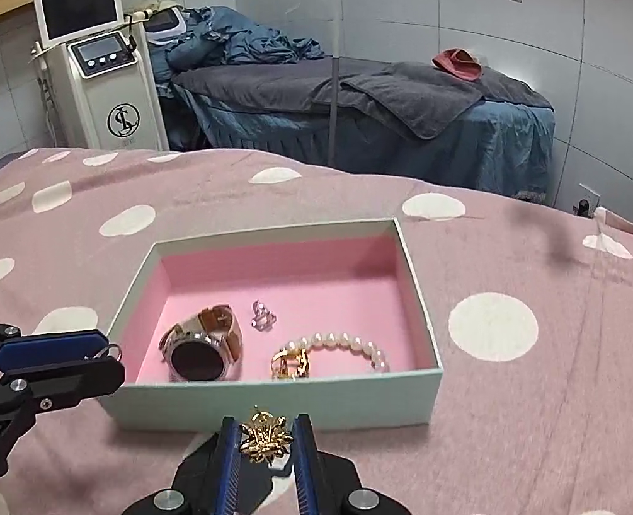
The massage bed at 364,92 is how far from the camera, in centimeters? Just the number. 83.0
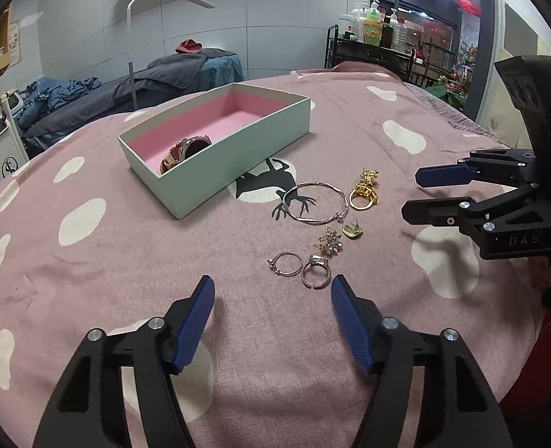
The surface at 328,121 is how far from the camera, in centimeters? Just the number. 28.9
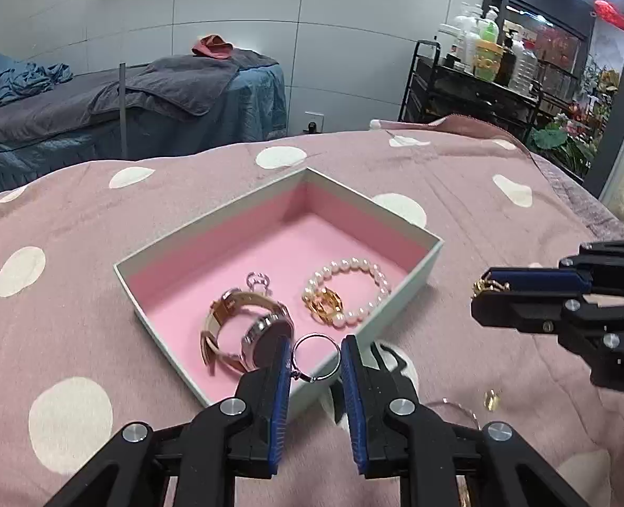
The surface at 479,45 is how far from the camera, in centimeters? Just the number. 69.5
